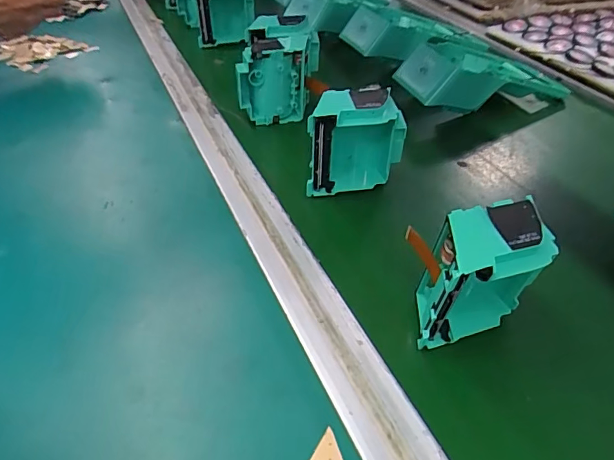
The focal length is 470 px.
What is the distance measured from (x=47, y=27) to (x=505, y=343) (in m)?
0.70

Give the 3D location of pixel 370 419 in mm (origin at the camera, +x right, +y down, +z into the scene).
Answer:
(32, 96, 237)

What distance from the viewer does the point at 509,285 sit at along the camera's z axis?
0.932 feet

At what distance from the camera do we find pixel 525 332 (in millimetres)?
393

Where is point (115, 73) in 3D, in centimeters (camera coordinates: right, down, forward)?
(-22.3, -18.2, 54.2)

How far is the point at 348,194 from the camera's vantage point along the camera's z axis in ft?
1.25

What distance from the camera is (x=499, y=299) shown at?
288 millimetres

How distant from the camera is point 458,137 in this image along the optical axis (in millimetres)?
467

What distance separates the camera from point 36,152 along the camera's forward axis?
1.414 feet

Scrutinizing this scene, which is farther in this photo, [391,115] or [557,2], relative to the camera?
[557,2]

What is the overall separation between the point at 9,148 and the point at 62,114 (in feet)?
0.23

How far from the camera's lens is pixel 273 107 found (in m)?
0.46

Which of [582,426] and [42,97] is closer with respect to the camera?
[582,426]

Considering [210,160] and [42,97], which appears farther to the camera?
[42,97]

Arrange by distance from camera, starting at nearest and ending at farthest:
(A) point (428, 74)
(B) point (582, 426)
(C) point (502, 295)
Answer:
1. (C) point (502, 295)
2. (B) point (582, 426)
3. (A) point (428, 74)

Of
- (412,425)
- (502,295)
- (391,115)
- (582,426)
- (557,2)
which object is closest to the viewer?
(412,425)

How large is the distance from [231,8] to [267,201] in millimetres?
356

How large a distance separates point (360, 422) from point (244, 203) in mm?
194

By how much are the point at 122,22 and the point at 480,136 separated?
53.6 centimetres

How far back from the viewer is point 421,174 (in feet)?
1.38

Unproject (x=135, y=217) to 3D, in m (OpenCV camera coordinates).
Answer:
(-0.130, -0.010, 0.353)

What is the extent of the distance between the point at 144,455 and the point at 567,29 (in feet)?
2.34

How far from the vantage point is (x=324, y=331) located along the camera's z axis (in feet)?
0.91
